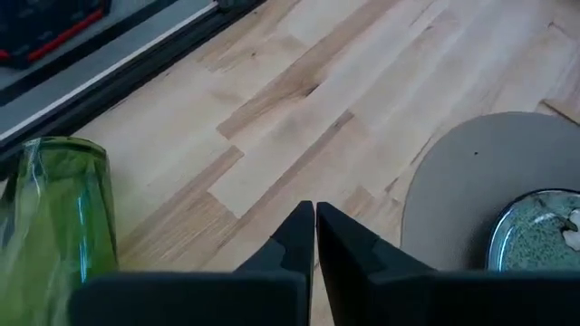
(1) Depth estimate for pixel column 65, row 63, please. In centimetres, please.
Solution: 126.8 centimeters
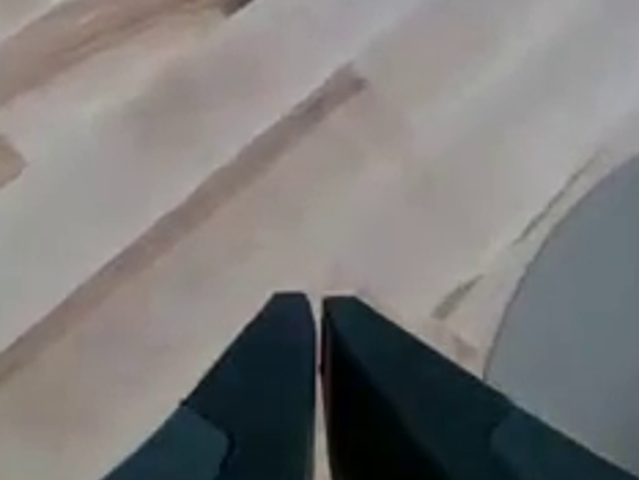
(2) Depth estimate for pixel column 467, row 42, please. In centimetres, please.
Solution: 37.1 centimeters
